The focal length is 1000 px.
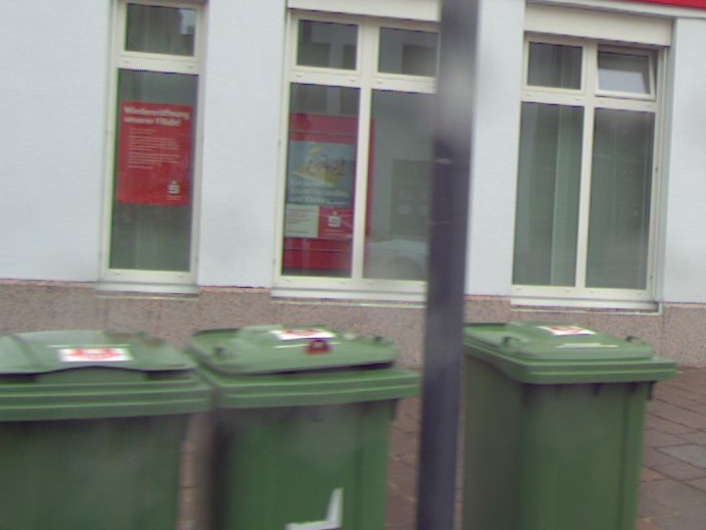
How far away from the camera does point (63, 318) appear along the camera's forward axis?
865 centimetres

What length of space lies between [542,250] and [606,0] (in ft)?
7.69

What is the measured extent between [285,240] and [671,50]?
397cm

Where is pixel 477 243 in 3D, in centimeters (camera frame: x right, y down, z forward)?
(114, -18, 900)

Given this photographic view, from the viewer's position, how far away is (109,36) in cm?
880

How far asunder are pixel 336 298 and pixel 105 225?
2051 millimetres

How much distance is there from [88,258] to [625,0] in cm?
523

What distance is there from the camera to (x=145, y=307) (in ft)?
28.5

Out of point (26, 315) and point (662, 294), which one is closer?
point (26, 315)

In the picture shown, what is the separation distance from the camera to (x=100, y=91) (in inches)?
346

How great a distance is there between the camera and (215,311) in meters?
8.74

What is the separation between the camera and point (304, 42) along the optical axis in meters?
9.24

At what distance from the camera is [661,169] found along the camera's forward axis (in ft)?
30.1

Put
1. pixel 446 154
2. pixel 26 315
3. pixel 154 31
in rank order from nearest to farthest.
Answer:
1. pixel 446 154
2. pixel 26 315
3. pixel 154 31

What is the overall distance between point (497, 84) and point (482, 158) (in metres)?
0.66

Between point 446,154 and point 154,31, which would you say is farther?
point 154,31

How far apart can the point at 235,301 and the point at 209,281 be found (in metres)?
0.27

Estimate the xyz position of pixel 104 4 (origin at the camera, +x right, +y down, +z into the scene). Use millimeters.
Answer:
(-2053, -2107, 8743)

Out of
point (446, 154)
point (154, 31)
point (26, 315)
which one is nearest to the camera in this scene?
point (446, 154)

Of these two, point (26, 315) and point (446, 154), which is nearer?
point (446, 154)

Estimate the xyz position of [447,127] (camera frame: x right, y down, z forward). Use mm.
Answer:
(300, -415, 3136)

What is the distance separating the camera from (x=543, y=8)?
29.6ft

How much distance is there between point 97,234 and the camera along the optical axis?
885 cm
